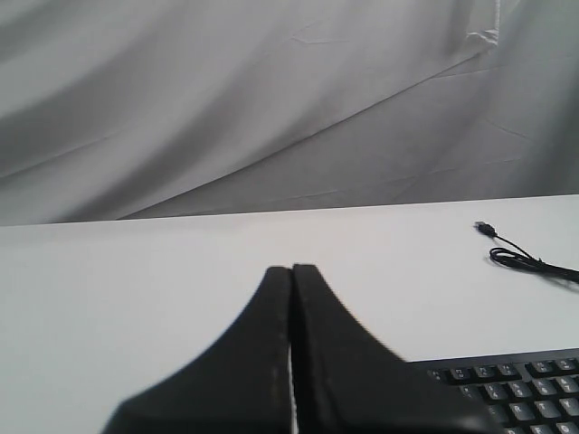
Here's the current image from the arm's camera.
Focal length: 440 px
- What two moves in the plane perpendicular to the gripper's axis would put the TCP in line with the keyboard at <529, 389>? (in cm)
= 12.3 to the right / 10.3 down
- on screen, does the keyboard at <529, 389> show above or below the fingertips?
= below
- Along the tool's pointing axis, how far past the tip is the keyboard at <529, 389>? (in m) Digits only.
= 0.082
